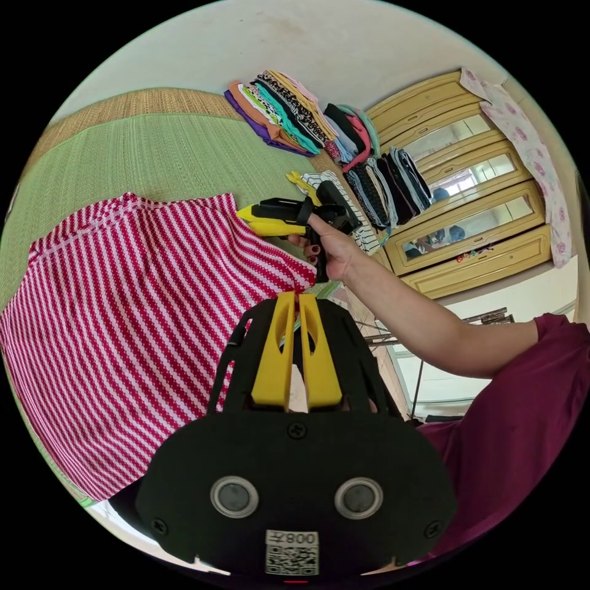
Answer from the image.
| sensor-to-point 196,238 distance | 0.296 m |
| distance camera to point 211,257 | 0.309 m |
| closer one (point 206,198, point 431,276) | point 206,198 |
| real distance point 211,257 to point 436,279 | 1.937 m |
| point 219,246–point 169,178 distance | 0.224 m |
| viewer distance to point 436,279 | 1.410 m |
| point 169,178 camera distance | 0.273 m |
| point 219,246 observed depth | 0.324 m |
